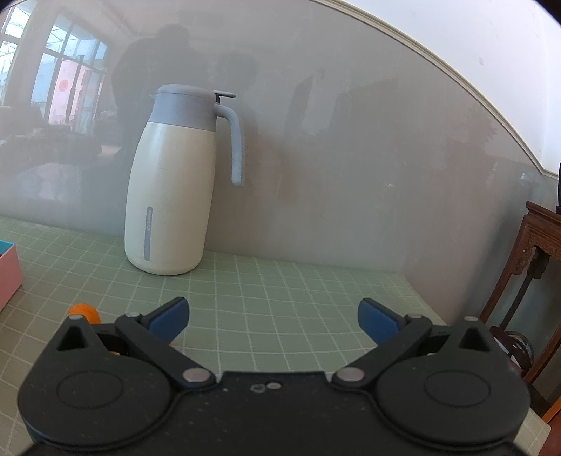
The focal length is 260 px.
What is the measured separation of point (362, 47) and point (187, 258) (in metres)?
0.495

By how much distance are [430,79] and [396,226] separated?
14.00 inches

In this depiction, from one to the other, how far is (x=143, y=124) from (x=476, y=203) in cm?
83.3

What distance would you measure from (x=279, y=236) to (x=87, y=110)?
437 millimetres

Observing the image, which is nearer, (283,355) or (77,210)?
(283,355)

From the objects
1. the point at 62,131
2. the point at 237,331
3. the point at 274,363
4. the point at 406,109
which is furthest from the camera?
the point at 406,109

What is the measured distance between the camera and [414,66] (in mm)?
413

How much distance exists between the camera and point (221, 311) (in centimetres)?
30.9

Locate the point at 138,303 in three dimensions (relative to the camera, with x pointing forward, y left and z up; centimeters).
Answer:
(27.5, 16.3, -7.7)

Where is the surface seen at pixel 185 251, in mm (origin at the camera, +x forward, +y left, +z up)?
(345, 123, -17)

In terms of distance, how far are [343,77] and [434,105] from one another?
24.3 centimetres

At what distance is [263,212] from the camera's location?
0.466 meters

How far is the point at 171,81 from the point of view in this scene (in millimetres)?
351

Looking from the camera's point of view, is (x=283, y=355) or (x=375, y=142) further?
(x=375, y=142)

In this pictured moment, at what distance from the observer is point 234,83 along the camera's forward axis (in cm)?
37.6

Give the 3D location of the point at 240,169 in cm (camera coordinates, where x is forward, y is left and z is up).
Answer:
(32.8, 4.5, 9.1)

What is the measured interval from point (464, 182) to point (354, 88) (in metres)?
0.395

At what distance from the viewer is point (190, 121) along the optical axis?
288mm

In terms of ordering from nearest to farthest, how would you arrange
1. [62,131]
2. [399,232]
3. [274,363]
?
[274,363] < [62,131] < [399,232]

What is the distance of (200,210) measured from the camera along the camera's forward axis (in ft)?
1.120

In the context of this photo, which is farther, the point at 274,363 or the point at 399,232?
the point at 399,232

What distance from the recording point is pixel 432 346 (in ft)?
0.248

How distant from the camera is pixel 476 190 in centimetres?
56.6
